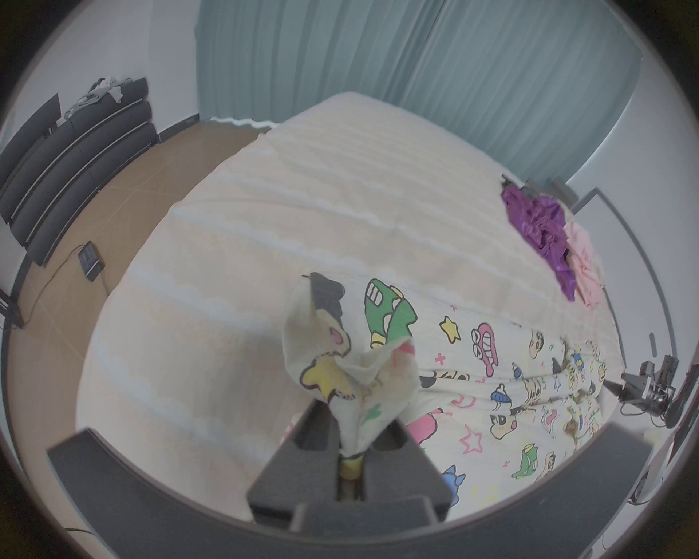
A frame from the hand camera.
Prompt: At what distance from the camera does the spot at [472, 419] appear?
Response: 11.0 centimeters.

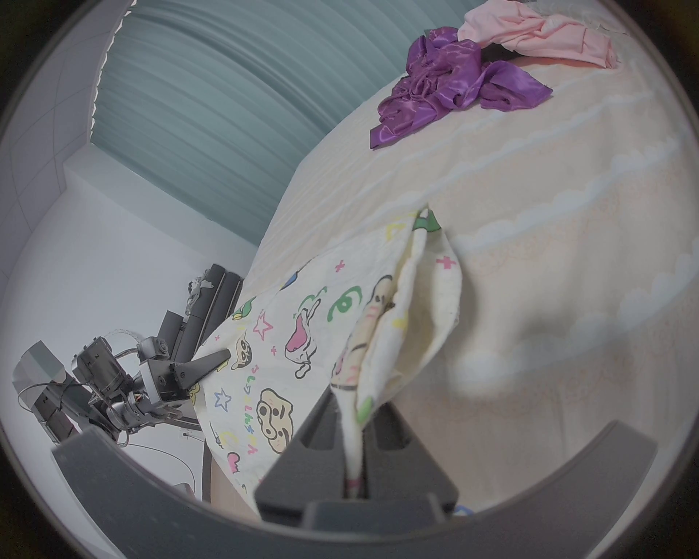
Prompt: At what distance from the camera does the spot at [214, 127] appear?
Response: 103.0 centimeters.

